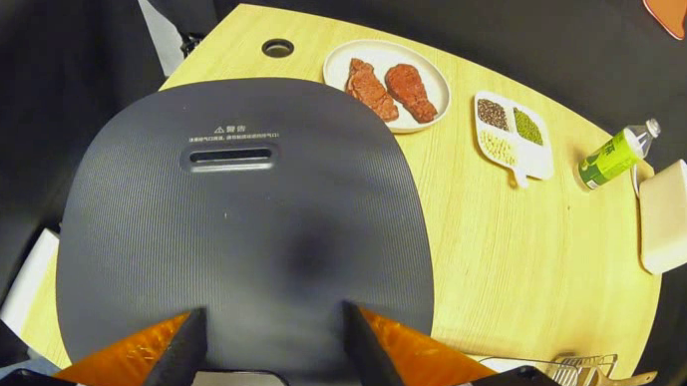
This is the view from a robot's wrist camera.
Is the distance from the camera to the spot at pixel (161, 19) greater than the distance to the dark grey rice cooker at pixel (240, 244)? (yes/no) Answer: yes
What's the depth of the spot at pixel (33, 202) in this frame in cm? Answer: About 55.3 centimetres from the camera.
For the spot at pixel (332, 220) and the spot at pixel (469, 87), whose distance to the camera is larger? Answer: That's the spot at pixel (469, 87).
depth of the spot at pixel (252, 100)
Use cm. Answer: Its depth is about 20.7 centimetres.
